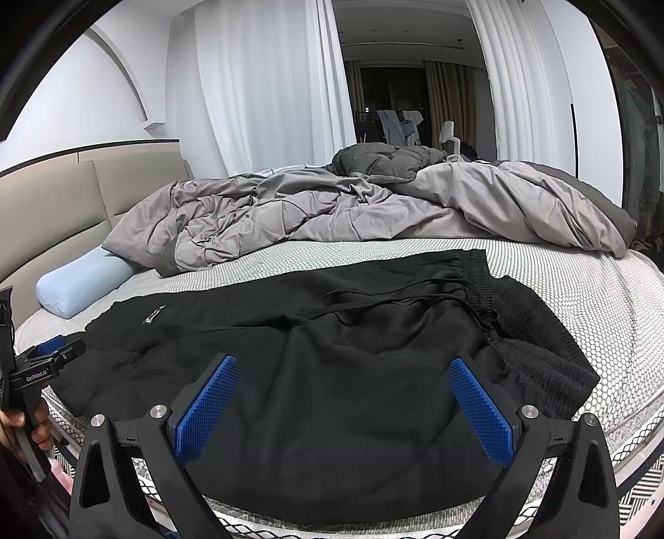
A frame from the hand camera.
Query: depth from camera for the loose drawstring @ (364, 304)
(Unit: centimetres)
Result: 31.7 cm
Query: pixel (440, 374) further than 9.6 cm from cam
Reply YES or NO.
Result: YES
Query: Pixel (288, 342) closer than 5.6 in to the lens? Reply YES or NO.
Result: NO
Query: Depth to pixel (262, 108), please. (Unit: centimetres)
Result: 176.1 cm
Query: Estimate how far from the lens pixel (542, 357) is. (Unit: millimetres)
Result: 182 mm
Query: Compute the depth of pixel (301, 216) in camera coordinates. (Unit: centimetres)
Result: 83.3 cm
